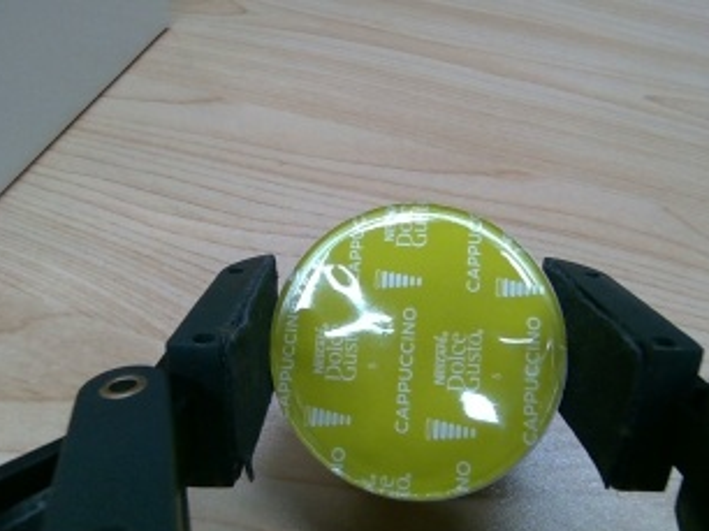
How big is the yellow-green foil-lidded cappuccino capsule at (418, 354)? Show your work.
True span ≈ 4.7 cm
Endpoints: (418, 205), (418, 499)
Apparent span = 499 − 205 = 294 px
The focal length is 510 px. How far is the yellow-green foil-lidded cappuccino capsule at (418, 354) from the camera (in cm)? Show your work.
Depth = focal length × true span / apparent span = 510 × 4.7 / 294 = 8.2 cm
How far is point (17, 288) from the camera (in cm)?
13.5
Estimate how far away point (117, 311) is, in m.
0.133
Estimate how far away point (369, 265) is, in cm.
8.3
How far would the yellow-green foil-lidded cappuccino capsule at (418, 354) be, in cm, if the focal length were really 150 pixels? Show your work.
Depth = focal length × true span / apparent span = 150 × 4.7 / 294 = 2.4 cm
